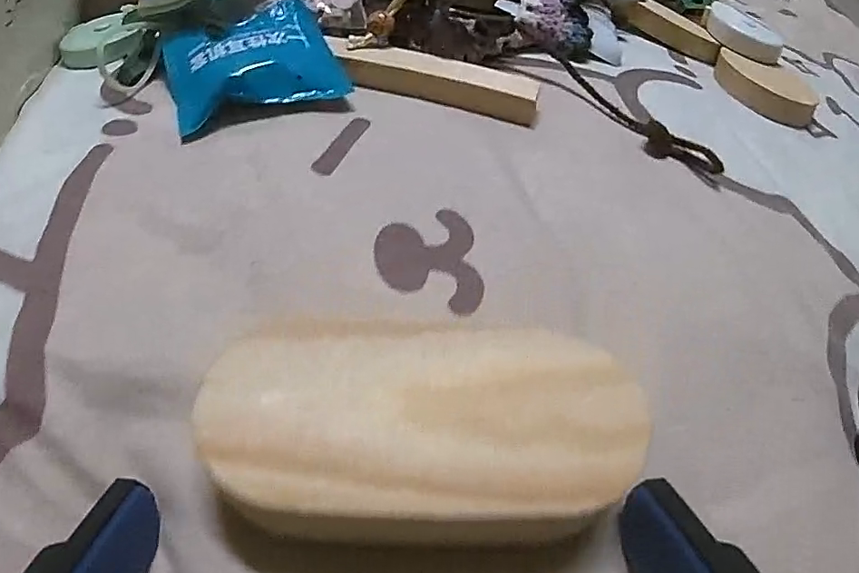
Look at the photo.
Operator: Does the blue snack packet located at (278,54) have to move left or right to be centred horizontally in the picture?
Robot: right
Operator: How should the blue snack packet located at (278,54) be displaced, using the camera's left/right, up/down and forward/back directions, so that it sits where the oval wooden block located at (333,432) is? Report lengths in mm. Positive means right and down and forward.
Robot: +31, +118, -90
Operator: With fingers that open to 20 millimeters, is the oval wooden block located at (333,432) too wide for the gripper to close around it?
Robot: yes
